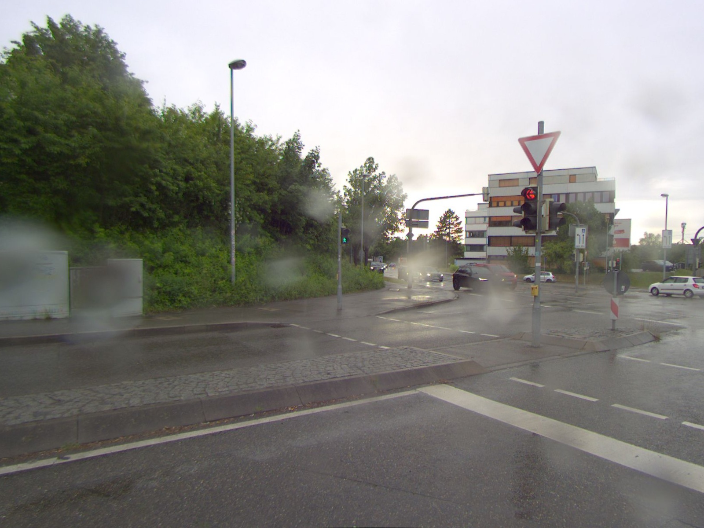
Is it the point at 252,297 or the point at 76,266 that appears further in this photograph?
the point at 252,297

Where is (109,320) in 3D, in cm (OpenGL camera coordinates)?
(-625, -139, -1154)

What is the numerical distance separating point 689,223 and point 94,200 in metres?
41.0

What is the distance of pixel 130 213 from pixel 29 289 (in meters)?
6.44

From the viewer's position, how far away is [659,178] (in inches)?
1383

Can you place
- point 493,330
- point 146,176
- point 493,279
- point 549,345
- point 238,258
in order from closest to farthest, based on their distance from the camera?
point 549,345 → point 493,330 → point 146,176 → point 238,258 → point 493,279

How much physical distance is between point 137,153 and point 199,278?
456cm

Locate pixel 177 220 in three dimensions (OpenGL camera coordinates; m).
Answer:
(-6.68, 1.61, -17.08)

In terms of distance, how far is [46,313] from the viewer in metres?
10.7

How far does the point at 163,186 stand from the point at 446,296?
1246 cm

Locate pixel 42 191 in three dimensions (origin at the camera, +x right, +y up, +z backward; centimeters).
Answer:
(-923, 209, -1348)

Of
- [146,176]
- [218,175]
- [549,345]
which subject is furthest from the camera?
[218,175]

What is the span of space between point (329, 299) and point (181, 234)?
19.9 ft

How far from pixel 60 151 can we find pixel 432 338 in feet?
39.3

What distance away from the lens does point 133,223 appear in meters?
16.5

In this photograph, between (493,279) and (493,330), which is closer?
(493,330)

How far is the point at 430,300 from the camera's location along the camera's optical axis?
58.9ft

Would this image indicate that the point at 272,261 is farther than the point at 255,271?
Yes

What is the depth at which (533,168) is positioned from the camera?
27.2 ft

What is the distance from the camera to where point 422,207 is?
2949 cm

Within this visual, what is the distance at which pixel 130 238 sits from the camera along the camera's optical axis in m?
15.2

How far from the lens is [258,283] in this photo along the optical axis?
16.2m

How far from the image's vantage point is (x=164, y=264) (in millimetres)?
14471
